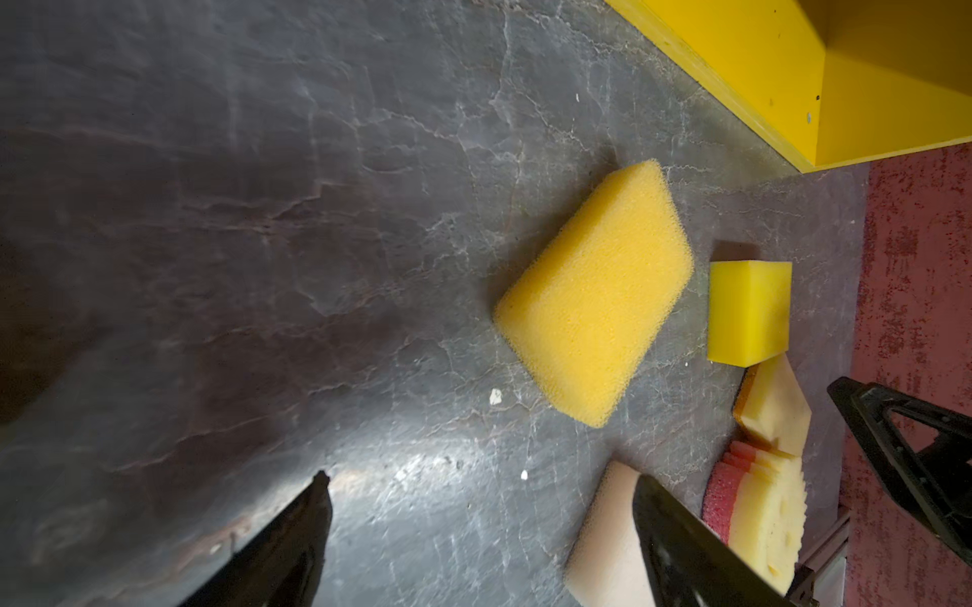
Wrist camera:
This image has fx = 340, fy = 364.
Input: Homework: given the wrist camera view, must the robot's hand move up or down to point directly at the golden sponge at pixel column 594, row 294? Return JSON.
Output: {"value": "up"}
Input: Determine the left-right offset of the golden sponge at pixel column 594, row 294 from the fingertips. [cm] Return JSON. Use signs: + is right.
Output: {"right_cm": 5.1}
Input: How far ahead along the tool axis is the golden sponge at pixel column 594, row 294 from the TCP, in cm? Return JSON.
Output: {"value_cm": 7.5}
